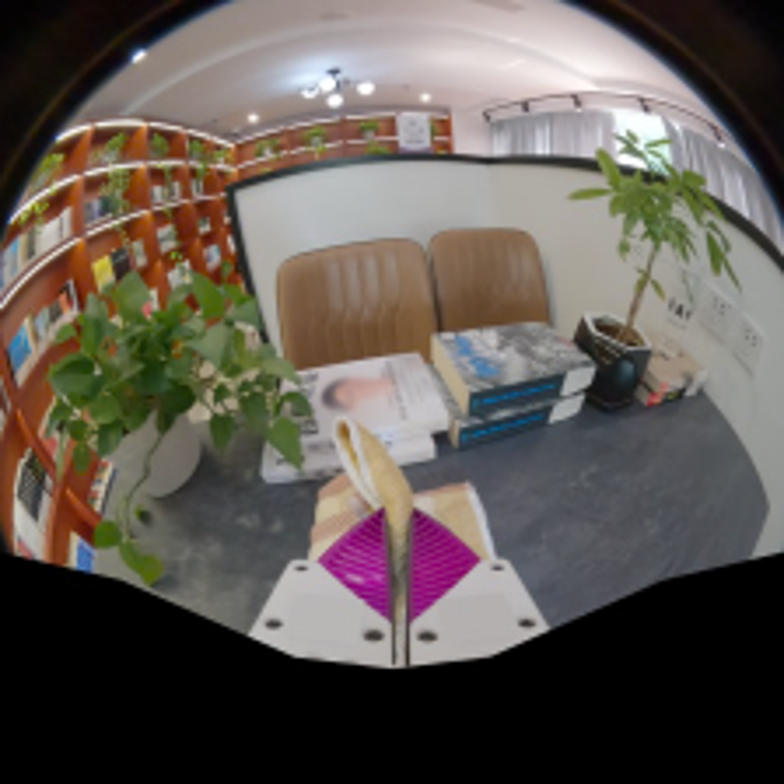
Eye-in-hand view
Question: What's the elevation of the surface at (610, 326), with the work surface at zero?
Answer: 10.4 centimeters

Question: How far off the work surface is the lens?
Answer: 30.8 centimeters

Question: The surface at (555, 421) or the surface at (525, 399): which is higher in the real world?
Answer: the surface at (525, 399)

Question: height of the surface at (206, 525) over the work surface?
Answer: 0.0 centimeters

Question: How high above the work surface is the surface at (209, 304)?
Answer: 21.2 centimeters

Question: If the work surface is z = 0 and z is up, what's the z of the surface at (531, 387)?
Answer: 7.1 centimeters

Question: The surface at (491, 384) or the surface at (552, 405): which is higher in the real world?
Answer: the surface at (491, 384)

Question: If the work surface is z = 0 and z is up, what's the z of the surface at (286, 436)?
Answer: 7.4 centimeters

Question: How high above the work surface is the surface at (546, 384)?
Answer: 7.0 centimeters

